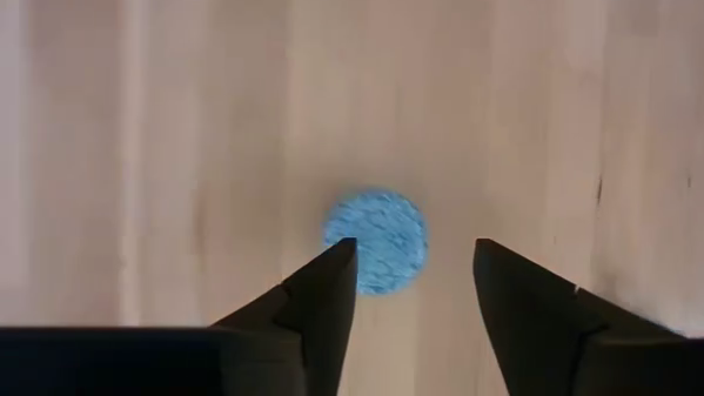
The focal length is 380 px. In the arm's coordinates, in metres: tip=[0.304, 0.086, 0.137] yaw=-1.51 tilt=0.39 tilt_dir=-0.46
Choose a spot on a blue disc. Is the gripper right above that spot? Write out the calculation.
Blue disc: at (374, 217)
Spot straight below the gripper: (360, 220)
Error right in the picture ≈ 0.008 m
Error up in the picture ≈ 0.002 m
Picture right, in the arm's axes = (cos(yaw), sin(yaw)) = (cos(-1.51), sin(-1.51)) = (0.061, -0.998)
Picture up, in the arm's axes = (-sin(yaw), cos(yaw)) = (0.998, 0.061)
Move = error right × picture right + error up × picture up = 0.008 × (0.061, -0.998) + 0.002 × (0.998, 0.061) = (0.002, -0.008) m
Target = tip + move = (0.304, 0.086) + (0.002, -0.008) = (0.306, 0.078) m
Length of the move = √(0.002² + (-0.008)²) = 0.008 m
Lined up (within 0.02 m)? 0.008 < 0.02, so yes
